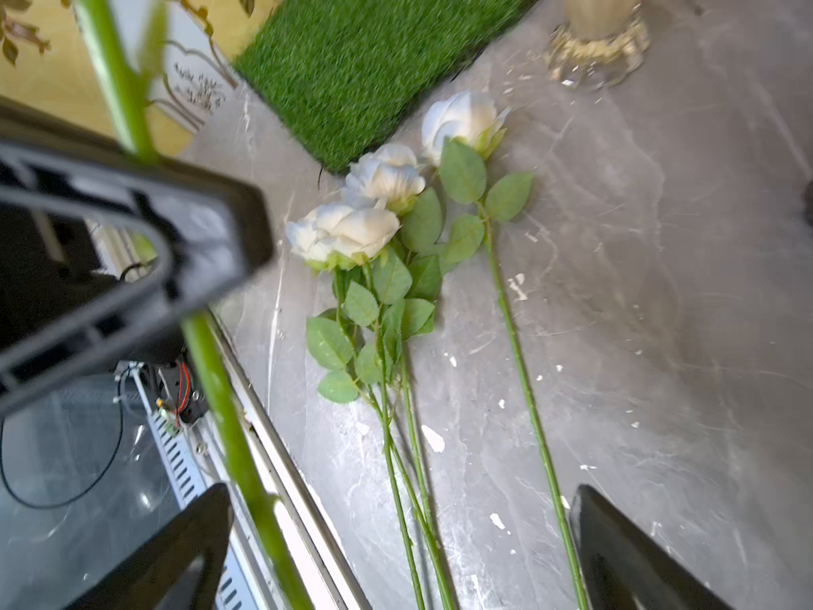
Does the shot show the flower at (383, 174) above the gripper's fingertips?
Yes

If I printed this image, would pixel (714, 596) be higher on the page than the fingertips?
No

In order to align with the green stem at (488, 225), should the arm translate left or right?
Right

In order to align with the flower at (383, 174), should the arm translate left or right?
Left

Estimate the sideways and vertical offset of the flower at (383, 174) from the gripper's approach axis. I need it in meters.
Left: 0.015 meters / up: 0.047 meters

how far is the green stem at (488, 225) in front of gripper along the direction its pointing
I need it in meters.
~0.257 meters

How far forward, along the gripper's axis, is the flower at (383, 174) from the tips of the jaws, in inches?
~11.2 inches

